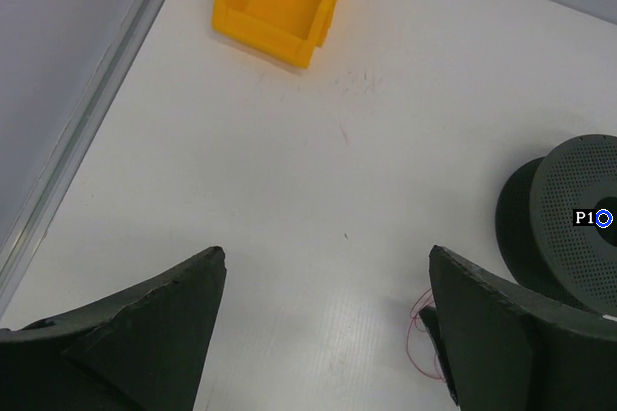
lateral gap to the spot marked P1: Right: 310 millimeters
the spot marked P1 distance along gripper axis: 182 millimeters
